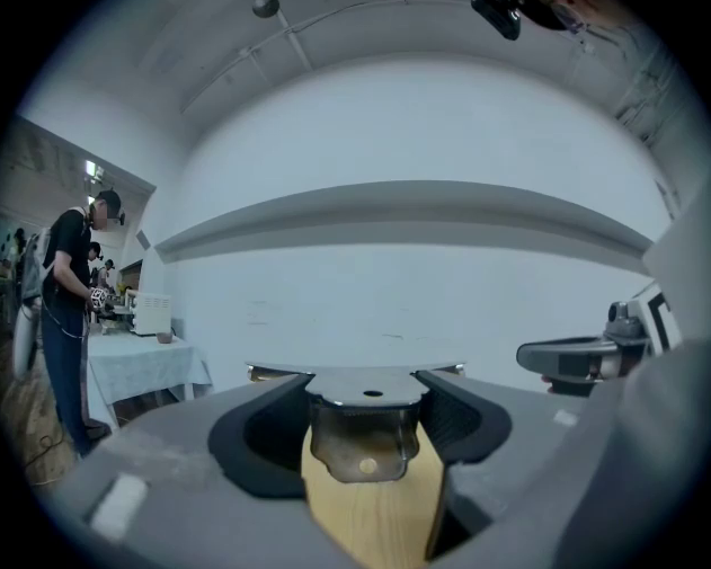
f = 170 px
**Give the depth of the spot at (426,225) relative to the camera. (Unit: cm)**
58.2 centimetres.

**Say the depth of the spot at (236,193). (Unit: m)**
0.681 metres.

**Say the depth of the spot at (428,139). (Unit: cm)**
46.4 centimetres.

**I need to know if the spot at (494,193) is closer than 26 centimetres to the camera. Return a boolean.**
False

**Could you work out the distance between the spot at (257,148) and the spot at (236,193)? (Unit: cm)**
30.7 centimetres.

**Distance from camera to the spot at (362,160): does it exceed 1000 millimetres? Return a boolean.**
False

